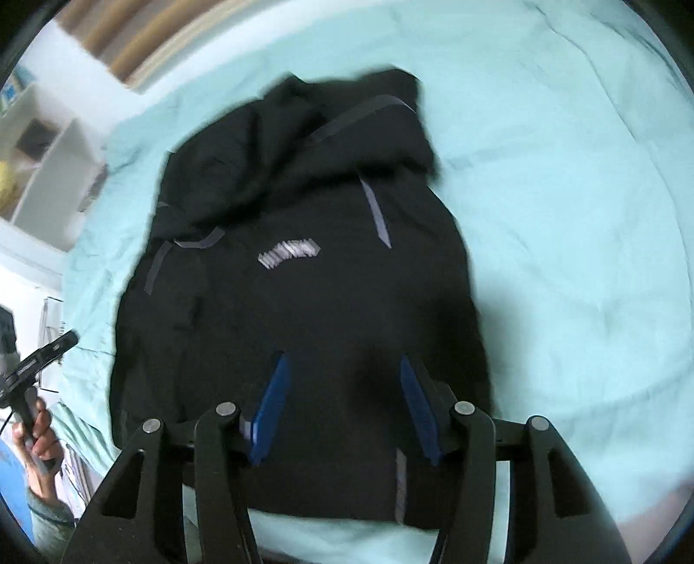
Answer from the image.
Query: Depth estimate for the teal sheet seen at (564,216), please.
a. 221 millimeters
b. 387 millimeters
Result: a
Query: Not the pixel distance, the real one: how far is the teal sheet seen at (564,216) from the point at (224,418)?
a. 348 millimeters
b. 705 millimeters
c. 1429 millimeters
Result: a
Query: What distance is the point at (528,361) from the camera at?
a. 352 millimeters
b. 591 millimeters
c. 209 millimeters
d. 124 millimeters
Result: c
